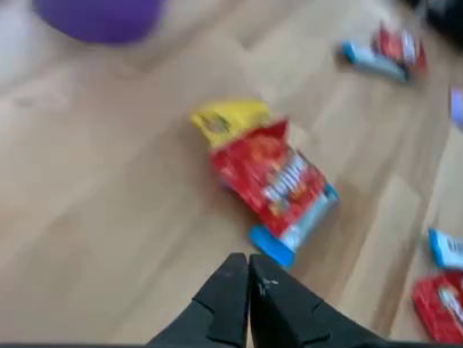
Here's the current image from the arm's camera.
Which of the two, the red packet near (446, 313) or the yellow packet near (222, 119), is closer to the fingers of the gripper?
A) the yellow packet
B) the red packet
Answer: A) the yellow packet
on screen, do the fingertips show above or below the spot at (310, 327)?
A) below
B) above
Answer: B) above
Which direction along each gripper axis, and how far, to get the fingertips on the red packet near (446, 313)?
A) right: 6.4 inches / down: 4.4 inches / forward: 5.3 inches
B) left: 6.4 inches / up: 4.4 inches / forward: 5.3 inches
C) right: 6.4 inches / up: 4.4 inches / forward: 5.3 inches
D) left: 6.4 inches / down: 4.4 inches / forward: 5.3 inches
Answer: A) right: 6.4 inches / down: 4.4 inches / forward: 5.3 inches
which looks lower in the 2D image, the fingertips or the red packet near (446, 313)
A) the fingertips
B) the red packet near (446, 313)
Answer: B) the red packet near (446, 313)
